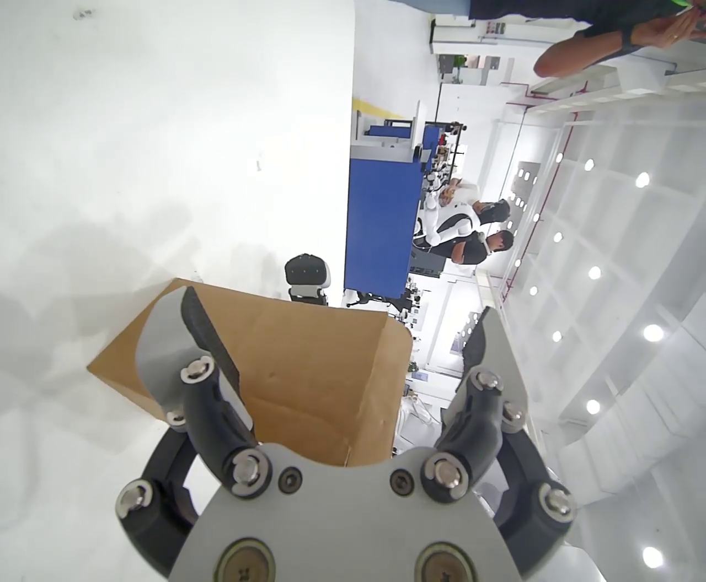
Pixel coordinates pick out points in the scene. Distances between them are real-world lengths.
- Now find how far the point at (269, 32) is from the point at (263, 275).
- Approximately 23.5 cm.
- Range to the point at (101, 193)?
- 13.6 cm from the camera.
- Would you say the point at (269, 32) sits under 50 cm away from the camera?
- yes
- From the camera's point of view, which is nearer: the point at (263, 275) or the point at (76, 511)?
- The point at (76, 511), I think.
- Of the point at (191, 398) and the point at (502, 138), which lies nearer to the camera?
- The point at (191, 398) is in front.
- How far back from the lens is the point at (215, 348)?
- That's 8.7 cm.
